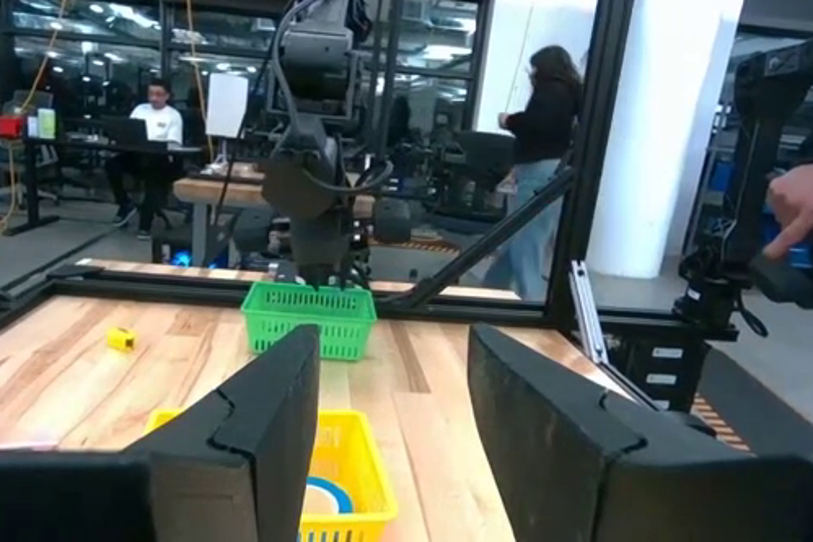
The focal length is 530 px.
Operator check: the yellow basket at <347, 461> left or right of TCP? In the photo, the yellow basket at <347, 461> is found to the left of the gripper.
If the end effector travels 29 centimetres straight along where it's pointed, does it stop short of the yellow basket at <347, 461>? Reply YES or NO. NO.
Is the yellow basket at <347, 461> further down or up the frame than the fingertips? In the frame, the yellow basket at <347, 461> appears further down.
